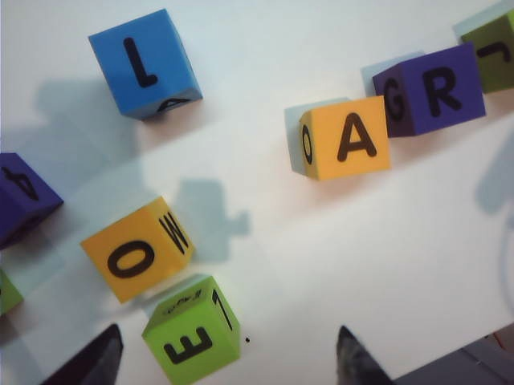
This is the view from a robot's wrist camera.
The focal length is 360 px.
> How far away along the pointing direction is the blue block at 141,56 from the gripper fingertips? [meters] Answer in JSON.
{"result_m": 0.173}
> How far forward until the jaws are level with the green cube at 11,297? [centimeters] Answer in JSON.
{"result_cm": 14.1}
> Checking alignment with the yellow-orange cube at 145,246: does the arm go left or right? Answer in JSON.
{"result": "left"}
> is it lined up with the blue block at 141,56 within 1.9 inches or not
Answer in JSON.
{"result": false}
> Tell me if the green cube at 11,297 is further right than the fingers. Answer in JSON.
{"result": false}
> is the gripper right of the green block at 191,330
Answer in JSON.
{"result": true}
